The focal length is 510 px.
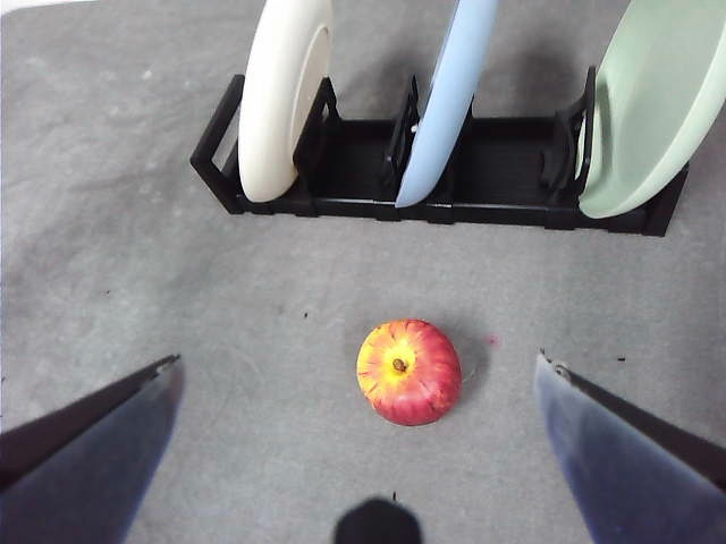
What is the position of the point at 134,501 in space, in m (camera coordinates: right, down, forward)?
(-0.049, 0.048, 0.106)

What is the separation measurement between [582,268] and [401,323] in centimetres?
16.4

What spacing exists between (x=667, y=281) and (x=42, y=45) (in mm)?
945

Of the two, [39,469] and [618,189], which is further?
[618,189]

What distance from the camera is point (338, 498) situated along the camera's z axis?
14.33 inches

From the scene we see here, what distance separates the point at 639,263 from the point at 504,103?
0.217 m

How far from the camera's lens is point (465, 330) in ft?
1.332

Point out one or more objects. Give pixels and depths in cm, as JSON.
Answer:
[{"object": "apple", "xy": [408, 371], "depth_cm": 33.7}]

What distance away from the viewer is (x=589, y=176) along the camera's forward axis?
423 millimetres

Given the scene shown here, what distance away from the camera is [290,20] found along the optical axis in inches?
14.10

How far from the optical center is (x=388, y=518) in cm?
34.9

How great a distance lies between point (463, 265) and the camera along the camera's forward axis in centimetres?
43.6

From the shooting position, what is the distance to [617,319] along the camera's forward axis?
1.255ft

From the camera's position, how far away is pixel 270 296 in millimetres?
465

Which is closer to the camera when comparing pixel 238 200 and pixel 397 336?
pixel 397 336

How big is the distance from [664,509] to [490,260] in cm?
35.2

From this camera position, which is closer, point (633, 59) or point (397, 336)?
point (397, 336)

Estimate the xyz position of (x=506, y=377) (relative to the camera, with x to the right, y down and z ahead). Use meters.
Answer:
(0.099, 0.080, 0.379)
